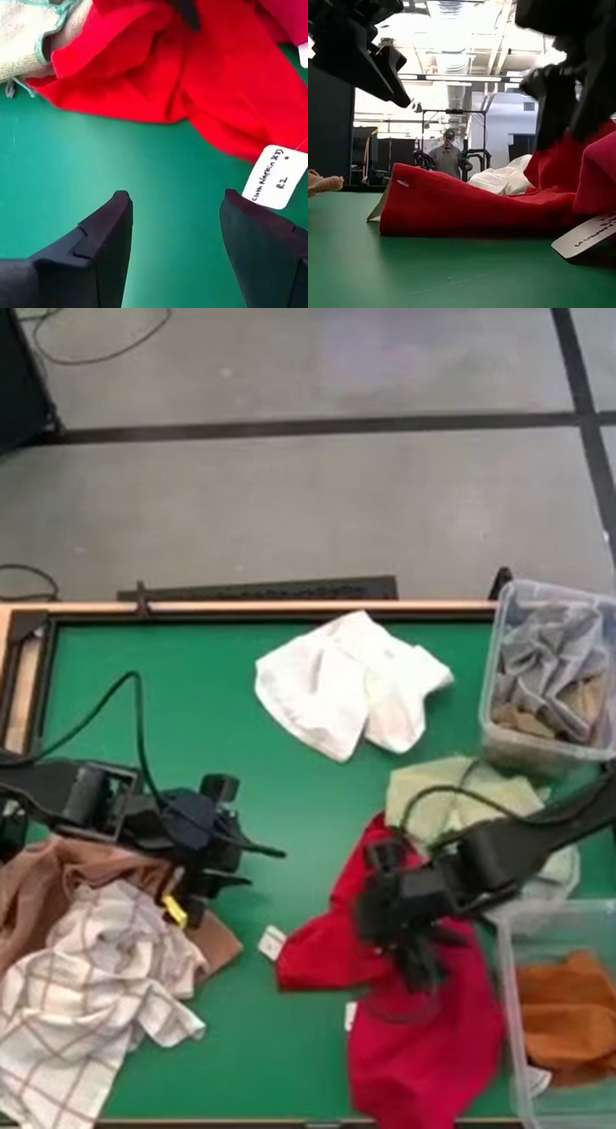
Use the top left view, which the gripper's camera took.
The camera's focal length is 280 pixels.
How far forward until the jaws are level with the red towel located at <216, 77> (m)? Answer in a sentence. The remaining forward travel before the fingers are even with the red towel located at <216, 77> is 0.151 metres.
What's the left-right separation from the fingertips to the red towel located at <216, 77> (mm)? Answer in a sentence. I need to move sideways to line up with the red towel located at <216, 77>, and the move is 47 millimetres right.
